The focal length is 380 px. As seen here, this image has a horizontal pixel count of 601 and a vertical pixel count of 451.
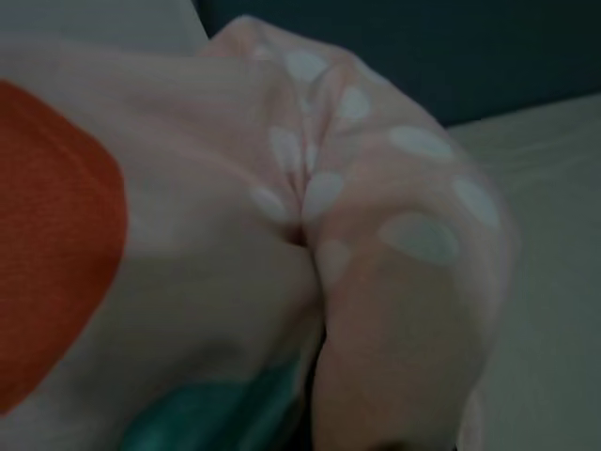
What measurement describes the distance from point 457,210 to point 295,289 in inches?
1.33

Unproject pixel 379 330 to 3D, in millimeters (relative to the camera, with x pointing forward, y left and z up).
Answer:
(61, -13, -18)

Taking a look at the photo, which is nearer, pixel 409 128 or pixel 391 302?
pixel 391 302

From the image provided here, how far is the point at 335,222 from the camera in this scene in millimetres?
78

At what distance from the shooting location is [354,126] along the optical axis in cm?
9.4

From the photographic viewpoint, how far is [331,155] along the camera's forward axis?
3.56 inches

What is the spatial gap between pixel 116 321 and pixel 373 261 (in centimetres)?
4.8

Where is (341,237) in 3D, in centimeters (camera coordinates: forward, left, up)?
(7.5, -0.8, -0.4)

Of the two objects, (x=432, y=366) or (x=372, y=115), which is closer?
(x=432, y=366)

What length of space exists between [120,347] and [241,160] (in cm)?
4.6

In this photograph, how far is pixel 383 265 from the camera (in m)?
0.066

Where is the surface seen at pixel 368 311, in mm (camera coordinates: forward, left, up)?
(63, -11, -15)

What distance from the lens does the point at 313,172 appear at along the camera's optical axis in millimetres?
91

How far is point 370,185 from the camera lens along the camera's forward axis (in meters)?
0.079

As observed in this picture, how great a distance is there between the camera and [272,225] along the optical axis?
0.273 feet

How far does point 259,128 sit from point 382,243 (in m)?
0.046

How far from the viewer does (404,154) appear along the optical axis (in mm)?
84

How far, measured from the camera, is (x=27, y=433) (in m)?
0.075
